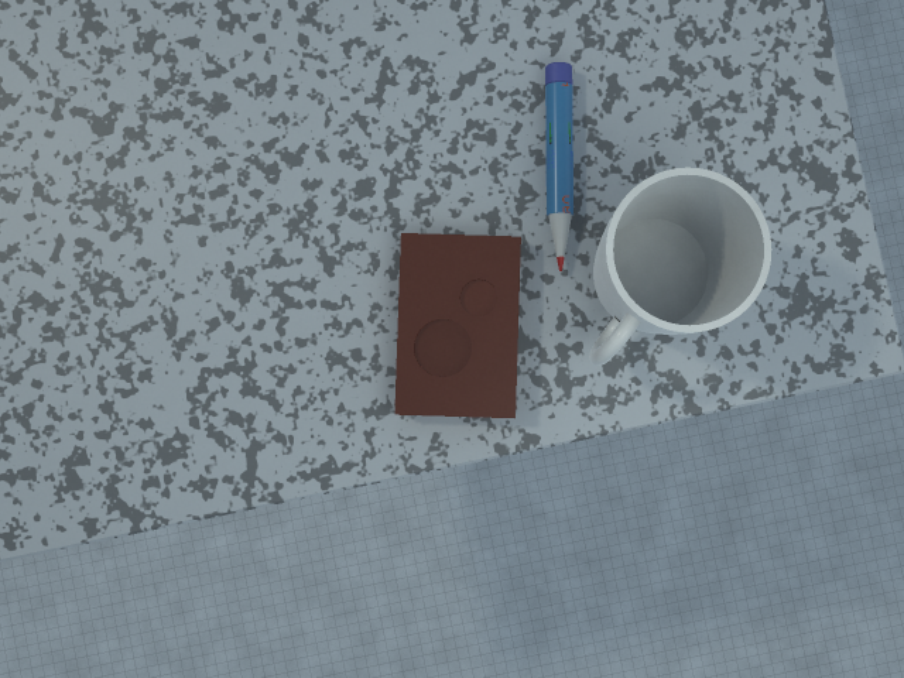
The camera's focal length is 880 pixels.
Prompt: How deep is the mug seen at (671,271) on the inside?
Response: 0.11 m.

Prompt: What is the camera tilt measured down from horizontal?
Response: 86 deg.

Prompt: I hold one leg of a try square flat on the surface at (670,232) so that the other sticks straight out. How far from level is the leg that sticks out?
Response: 89 deg.

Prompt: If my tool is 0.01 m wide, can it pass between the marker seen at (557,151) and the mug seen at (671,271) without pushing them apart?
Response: Yes.

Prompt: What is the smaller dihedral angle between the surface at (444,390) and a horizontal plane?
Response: 0 deg.

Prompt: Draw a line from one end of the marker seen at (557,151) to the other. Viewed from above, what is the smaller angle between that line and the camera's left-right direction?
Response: 90 deg.

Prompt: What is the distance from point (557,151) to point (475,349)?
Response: 0.14 m.

